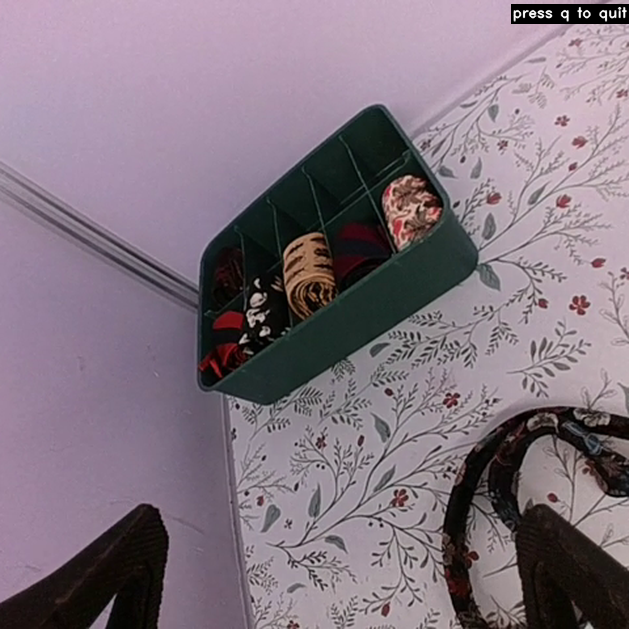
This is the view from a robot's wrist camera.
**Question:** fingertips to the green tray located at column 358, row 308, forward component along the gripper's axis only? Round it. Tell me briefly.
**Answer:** 28 cm along the approach axis.

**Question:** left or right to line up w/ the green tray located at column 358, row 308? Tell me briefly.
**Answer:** Right.

